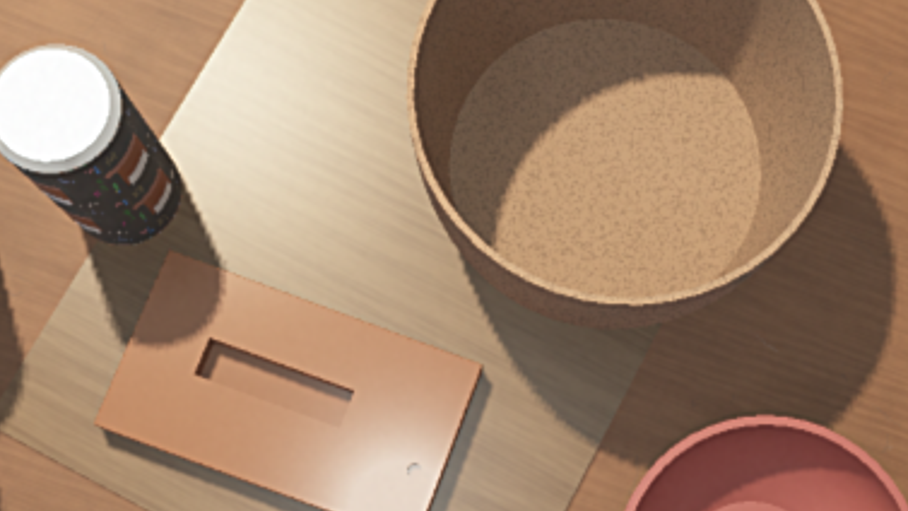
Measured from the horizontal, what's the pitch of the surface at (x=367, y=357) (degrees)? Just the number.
0
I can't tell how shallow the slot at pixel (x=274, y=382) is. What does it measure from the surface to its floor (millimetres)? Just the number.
14
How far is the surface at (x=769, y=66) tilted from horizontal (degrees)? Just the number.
82
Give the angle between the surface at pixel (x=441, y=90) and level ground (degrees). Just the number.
82
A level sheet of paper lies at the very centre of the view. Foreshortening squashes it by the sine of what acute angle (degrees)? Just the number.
77
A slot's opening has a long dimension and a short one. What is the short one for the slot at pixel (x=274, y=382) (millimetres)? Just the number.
18
